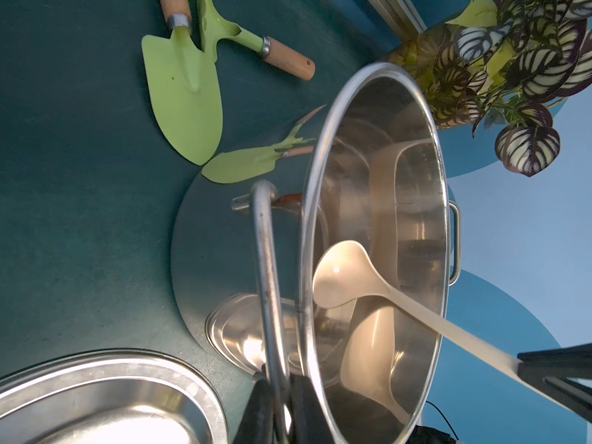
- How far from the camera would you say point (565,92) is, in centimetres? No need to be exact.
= 30
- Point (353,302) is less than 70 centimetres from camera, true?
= Yes
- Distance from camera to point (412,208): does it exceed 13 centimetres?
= Yes
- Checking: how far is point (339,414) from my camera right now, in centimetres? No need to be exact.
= 22
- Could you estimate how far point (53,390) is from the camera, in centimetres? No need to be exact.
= 16
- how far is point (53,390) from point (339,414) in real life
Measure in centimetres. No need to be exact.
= 22
